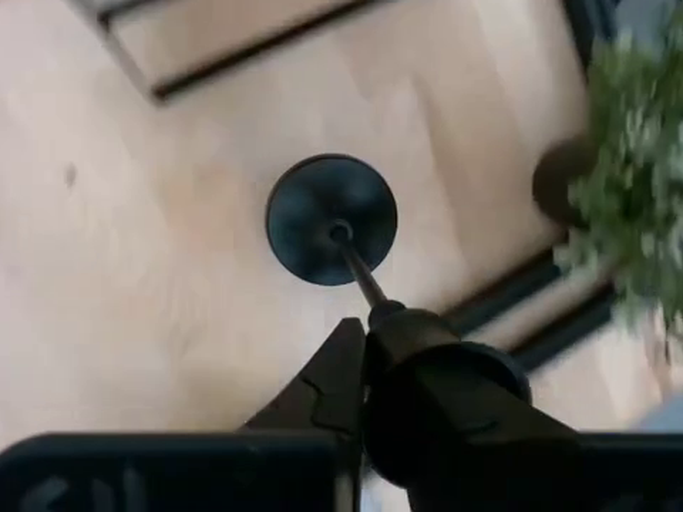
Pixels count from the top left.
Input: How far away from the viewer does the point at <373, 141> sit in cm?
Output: 29.5 centimetres
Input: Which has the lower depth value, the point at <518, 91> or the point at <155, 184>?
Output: the point at <155, 184>
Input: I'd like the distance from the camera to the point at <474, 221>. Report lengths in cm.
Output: 32.4 centimetres
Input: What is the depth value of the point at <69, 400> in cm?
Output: 27.1 centimetres
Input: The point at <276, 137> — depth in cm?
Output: 27.9 centimetres
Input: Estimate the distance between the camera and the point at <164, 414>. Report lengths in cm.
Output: 28.8 centimetres
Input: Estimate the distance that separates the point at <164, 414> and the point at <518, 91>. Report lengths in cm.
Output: 31.8 centimetres
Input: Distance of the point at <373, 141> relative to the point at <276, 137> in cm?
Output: 6.2 centimetres
